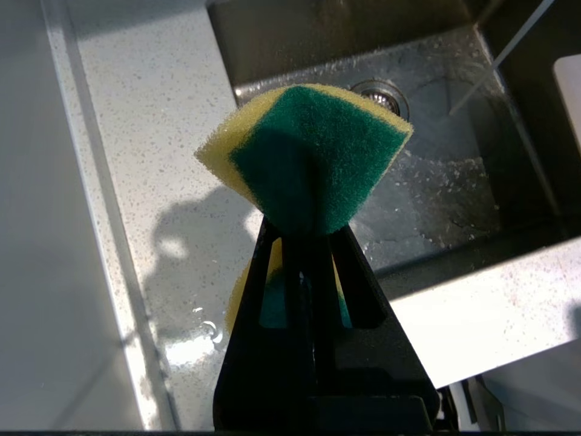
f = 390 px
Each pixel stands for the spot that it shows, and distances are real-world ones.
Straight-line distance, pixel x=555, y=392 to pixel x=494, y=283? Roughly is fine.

They're about 64 centimetres apart.

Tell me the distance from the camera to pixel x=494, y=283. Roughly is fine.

Its depth is about 43 centimetres.

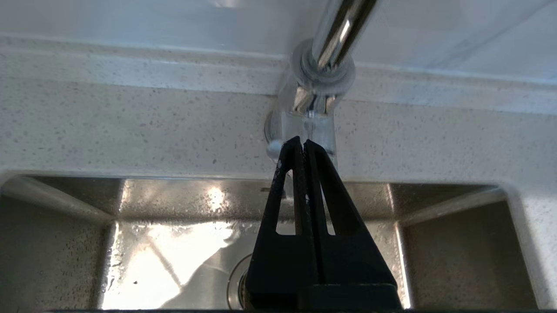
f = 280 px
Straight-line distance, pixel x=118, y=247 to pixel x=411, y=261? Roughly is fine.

They're about 44 centimetres apart.

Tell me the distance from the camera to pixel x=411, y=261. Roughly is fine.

Its depth is about 42 centimetres.

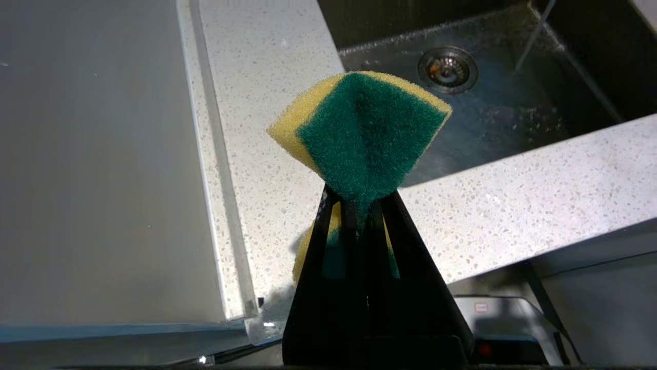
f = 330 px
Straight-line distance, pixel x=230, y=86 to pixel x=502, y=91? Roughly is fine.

They're about 50 centimetres apart.

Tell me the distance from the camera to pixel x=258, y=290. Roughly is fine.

Its depth is about 30 centimetres.

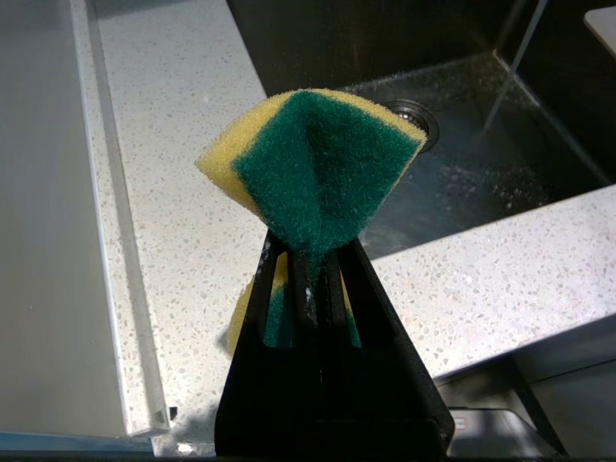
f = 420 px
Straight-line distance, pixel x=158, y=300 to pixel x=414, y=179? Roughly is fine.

They're about 45 centimetres apart.

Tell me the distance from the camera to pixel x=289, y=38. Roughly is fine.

Its depth is about 63 centimetres.

